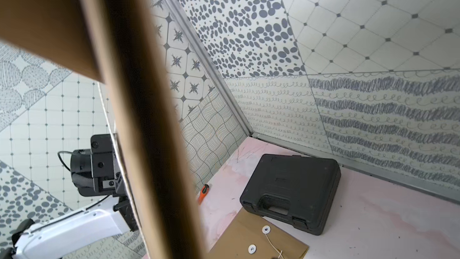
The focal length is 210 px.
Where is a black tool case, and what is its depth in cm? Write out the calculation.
Location: (290, 190)
Edges: (253, 172), (332, 200)
Apparent size = √((332 − 253)² + (200 − 172)²) = 84 px
Physical size ≈ 22.9 cm
Depth = focal length × physical size ÷ apparent size = 210 × 22.9 ÷ 84 = 57.2 cm
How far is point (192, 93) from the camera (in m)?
0.82
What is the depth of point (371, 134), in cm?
49.5
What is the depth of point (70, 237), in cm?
34.9
